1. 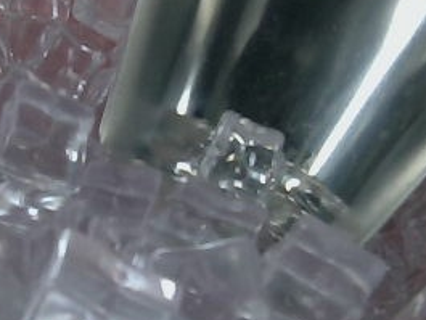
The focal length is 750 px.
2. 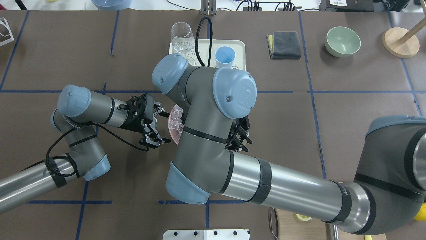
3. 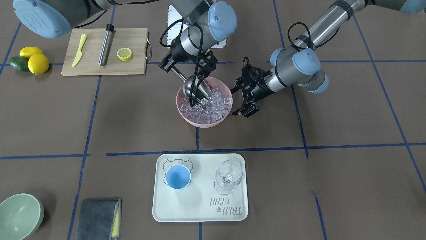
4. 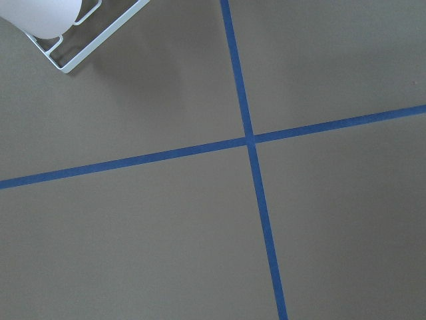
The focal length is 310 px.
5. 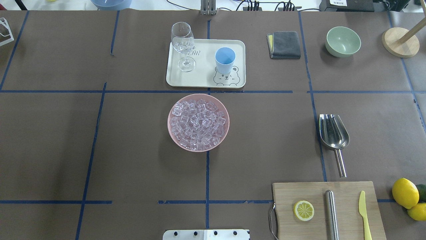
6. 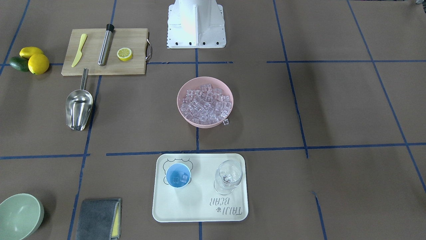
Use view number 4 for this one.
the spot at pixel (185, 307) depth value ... 0.353m
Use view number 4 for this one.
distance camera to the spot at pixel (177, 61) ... 0.368m
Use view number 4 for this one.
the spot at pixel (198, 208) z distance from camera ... 0.359m
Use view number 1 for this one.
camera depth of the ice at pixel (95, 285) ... 0.150m
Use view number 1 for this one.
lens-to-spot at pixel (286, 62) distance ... 0.164m
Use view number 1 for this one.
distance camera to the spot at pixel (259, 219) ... 0.162m
